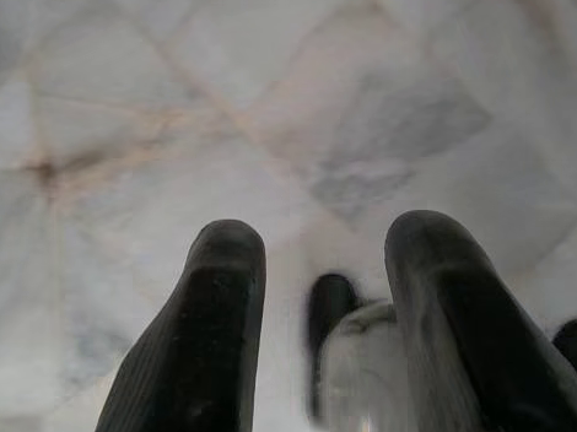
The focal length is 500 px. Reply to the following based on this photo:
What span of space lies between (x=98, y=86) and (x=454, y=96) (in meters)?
0.462

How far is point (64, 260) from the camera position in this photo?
62.8 centimetres

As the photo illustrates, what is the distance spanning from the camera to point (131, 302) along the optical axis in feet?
2.061

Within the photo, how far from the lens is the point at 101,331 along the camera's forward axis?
2.053ft

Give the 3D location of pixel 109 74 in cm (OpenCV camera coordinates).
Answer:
(-22.8, -18.1, 63.7)

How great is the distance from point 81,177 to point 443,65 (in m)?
0.491

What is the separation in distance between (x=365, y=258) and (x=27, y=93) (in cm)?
47.8

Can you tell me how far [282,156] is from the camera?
64.2cm

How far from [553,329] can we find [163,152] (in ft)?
1.817

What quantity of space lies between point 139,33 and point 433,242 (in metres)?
0.644

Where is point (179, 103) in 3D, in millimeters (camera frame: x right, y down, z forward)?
(-139, -144, 639)

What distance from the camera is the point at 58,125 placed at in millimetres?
632

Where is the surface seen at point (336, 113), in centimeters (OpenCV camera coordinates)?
(6.3, -13.3, 64.6)

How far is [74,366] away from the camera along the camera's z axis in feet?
2.045

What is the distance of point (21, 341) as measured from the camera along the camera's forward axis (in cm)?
62.3

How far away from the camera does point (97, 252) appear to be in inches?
24.77

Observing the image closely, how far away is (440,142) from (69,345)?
1.770 feet

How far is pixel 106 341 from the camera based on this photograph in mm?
626
